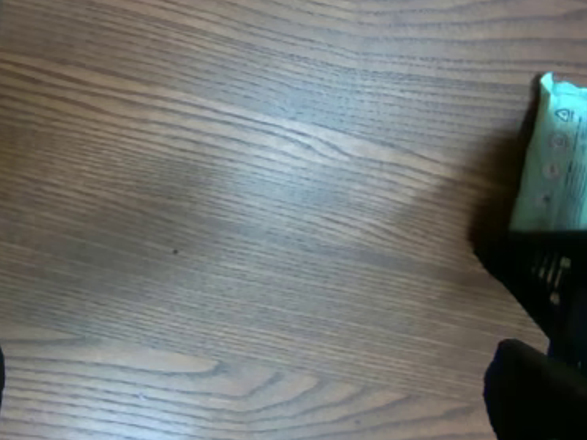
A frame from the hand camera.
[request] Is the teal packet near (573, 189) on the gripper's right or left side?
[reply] right
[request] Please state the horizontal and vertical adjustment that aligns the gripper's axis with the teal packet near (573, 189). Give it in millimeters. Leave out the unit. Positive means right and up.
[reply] 214, -77
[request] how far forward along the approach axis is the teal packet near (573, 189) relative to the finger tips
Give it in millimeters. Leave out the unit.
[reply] 222
